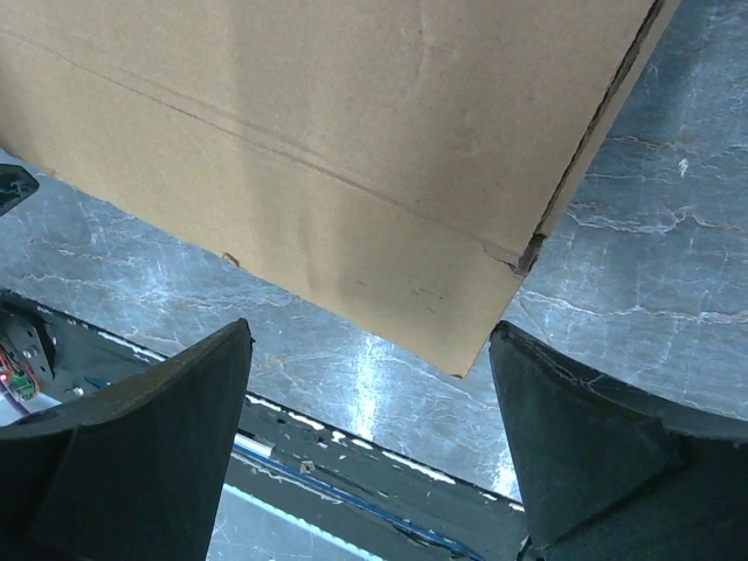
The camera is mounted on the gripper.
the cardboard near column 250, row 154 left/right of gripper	left
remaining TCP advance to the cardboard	4 cm
